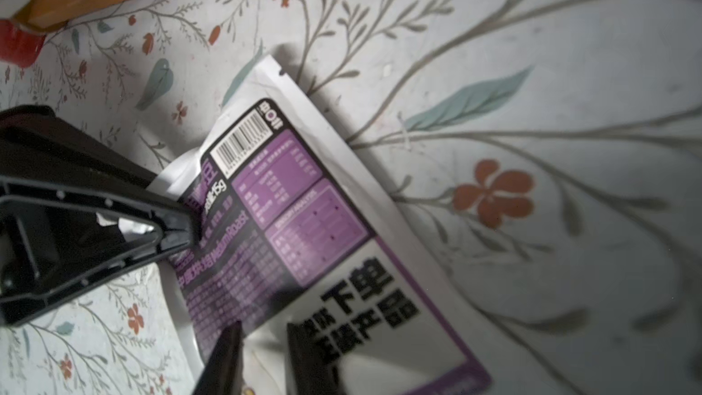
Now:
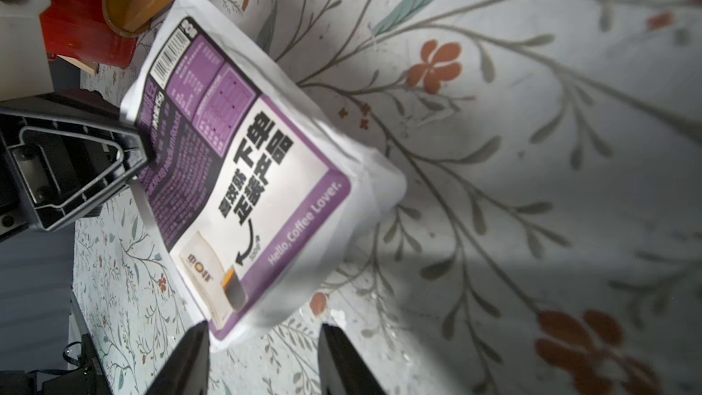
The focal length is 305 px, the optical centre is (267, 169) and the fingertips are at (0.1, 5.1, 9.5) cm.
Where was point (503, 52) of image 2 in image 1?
[596, 204]
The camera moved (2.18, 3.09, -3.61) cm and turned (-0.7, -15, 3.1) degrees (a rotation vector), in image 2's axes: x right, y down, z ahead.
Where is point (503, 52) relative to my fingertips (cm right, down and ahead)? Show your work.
In image 1: (596, 204)
Lens distortion: small
Without the rotation = (596, 204) rotated by (0.7, 15, -3.1) degrees = (846, 187)
Disparity in x = 846 − 503 = 343 px
Pixels from centre = 846 − 267 = 579 px
Depth = (focal length × move right − pixels from centre × move ahead) ÷ disparity = (305 × 2.18 − 579 × (-3.61)) ÷ 343 = (664.9 − (-2090.19)) ÷ 343 = 2755.09 ÷ 343 = 8.0 cm
Right of the camera ≈ 6.3 cm
Down from the camera ≈ -2.9 cm
Offset = (right, down, depth) − fingertips = (6.3, -2.9, 8.0) − (0.1, 5.1, 9.5) = (6.2, -8.0, -1.5) cm
Between the fingers? no
